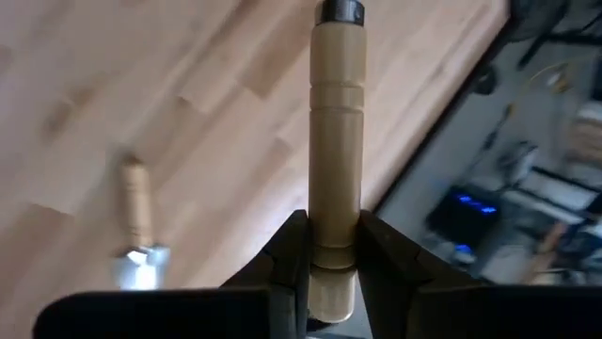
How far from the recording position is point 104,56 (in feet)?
0.809

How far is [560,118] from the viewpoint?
10.384ft

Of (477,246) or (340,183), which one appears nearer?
(340,183)

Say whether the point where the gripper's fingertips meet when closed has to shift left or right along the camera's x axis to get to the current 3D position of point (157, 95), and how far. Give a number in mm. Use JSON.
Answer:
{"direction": "left", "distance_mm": 150}

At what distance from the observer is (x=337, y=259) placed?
93mm

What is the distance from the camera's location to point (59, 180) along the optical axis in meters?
0.265

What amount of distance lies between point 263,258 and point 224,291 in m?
0.035

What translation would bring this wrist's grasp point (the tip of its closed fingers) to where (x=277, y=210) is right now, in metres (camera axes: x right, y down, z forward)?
(-0.053, 0.040, 0.344)

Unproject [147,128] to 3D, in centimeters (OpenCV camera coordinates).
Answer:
(-15.2, -4.1, 29.1)

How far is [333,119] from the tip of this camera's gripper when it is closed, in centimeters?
3.9

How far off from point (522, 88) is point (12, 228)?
3286 mm

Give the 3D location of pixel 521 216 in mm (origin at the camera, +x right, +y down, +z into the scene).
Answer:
(1963, 410, 2741)

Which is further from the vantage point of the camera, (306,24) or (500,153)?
(500,153)

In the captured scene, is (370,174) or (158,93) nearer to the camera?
(158,93)

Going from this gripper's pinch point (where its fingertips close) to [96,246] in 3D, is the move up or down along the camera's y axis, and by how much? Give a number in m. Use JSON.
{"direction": "down", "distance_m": 0.059}

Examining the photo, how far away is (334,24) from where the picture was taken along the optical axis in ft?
0.285

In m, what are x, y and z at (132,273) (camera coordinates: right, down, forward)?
(-0.199, 0.118, 0.346)

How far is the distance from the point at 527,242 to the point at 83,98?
11.189 ft

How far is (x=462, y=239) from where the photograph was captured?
8.053 ft

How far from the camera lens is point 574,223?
104.23 inches

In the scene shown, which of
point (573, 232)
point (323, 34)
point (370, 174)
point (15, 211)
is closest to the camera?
point (323, 34)

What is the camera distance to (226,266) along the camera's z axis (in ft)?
1.440

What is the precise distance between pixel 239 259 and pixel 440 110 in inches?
19.08

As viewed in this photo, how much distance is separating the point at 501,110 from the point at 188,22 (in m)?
3.055

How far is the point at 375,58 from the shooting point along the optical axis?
44.1 centimetres

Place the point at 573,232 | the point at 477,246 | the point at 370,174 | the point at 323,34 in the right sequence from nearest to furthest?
1. the point at 323,34
2. the point at 370,174
3. the point at 477,246
4. the point at 573,232

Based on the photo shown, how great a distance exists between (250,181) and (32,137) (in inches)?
8.62
